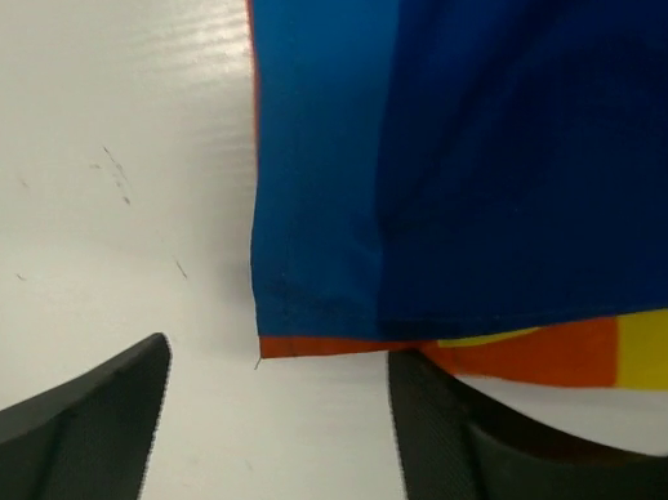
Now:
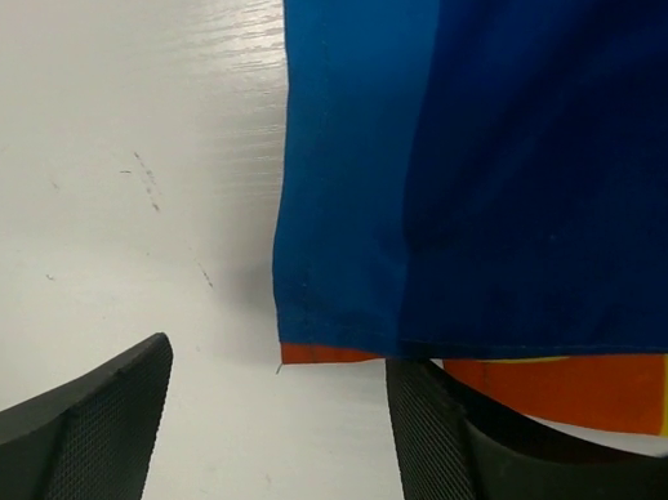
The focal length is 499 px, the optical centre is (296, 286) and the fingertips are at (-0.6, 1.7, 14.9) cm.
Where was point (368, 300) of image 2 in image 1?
[346, 287]
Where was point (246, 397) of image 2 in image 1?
[226, 391]
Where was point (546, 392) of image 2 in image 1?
[506, 358]
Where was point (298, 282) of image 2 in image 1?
[277, 273]
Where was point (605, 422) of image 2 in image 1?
[564, 380]
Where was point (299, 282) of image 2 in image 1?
[278, 273]
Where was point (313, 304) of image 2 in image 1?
[292, 294]
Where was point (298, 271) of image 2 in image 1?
[277, 262]
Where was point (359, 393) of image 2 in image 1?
[336, 377]
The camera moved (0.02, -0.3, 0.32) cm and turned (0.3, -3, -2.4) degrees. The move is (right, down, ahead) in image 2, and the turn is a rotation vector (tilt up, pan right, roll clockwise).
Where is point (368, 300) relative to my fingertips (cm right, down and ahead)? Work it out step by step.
In image 1: (346, 287)
Lens distortion: small
Corrected for the turn = (346, 287) rotated by (-0.3, 3, 2.4) degrees = (372, 292)
Parallax in y = 292 - 300 = -8 px, too small to triangulate
Depth by eye ≈ 13.7 cm
Right of the camera = (x - centre x) × depth / focal length = (368 - 296) × 13.7 / 499 = 2.0 cm
Down from the camera = (y - centre y) × depth / focal length = (300 - 286) × 13.7 / 499 = 0.4 cm
From the fingertips = (right, down, depth) - fingertips = (2.0, 0.4, 13.7) - (-0.6, 1.7, 14.9) = (2.6, -1.3, -1.2) cm
Between the fingers? maybe
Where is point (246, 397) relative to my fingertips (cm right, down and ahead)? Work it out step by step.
In image 1: (226, 391)
Lens distortion: small
Corrected for the turn = (226, 391) rotated by (-0.3, 3, 2.4) degrees = (248, 391)
Parallax in y = 391 - 397 = -6 px, too small to triangulate
Depth by eye ≈ 19.4 cm
Right of the camera = (x - centre x) × depth / focal length = (246 - 296) × 19.4 / 499 = -1.9 cm
Down from the camera = (y - centre y) × depth / focal length = (397 - 286) × 19.4 / 499 = 4.3 cm
From the fingertips = (right, down, depth) - fingertips = (-1.9, 4.3, 19.4) - (-0.6, 1.7, 14.9) = (-1.3, 2.6, 4.5) cm
Between the fingers? no
